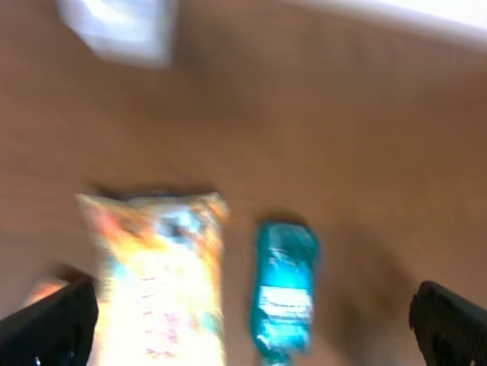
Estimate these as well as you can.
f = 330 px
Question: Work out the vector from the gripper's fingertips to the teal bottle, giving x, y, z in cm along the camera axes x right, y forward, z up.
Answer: (4.2, 28.8, -3.2)

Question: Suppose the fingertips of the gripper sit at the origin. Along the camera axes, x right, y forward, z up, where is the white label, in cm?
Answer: (4.0, 27.2, -10.0)

